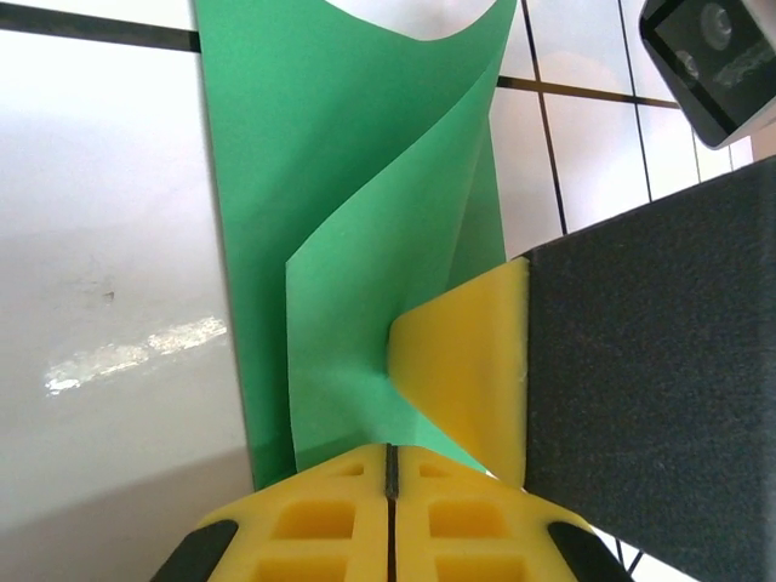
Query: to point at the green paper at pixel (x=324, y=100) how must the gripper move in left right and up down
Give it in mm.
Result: 15 to the left, 64 up
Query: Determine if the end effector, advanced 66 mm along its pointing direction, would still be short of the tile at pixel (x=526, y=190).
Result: Yep.
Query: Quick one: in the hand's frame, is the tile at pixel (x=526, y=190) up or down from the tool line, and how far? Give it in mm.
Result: 31 up
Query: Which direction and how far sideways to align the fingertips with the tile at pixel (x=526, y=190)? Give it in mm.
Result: 46 to the right
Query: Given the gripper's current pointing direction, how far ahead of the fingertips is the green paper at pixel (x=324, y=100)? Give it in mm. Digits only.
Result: 46
